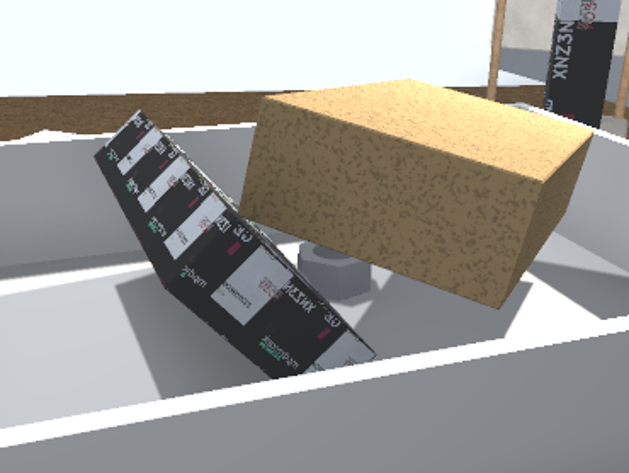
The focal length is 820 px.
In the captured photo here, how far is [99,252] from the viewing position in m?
0.50

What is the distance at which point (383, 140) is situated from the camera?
31.0 centimetres

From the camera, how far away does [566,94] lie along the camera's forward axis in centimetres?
63.6

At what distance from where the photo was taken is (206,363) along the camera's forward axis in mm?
380

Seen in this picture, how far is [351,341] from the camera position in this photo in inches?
13.17

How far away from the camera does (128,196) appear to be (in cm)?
37.8

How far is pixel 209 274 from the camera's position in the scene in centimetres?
30.0

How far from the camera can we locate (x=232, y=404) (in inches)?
8.65

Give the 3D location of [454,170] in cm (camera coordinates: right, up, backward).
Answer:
(5.1, 2.4, -30.2)

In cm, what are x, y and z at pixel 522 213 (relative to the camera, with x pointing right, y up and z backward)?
(7.4, 0.8, -29.6)

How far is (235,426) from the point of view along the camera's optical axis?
223 mm

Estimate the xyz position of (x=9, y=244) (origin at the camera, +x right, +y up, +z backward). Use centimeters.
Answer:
(-17.8, -0.4, -47.5)
